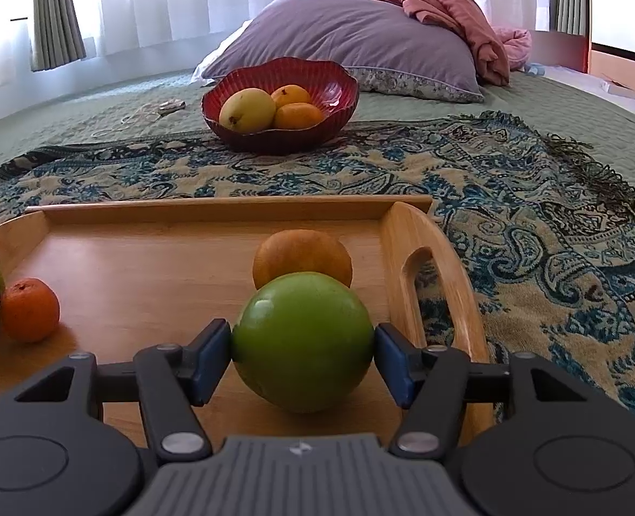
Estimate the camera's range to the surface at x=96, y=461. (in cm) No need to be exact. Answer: 5 cm
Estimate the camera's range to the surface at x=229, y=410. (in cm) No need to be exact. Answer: 17 cm
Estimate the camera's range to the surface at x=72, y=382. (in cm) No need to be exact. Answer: 7 cm
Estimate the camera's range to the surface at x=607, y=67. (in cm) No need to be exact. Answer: 111 cm
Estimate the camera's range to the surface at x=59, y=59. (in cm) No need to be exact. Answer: 128 cm
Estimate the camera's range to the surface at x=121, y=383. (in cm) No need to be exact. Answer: 8 cm
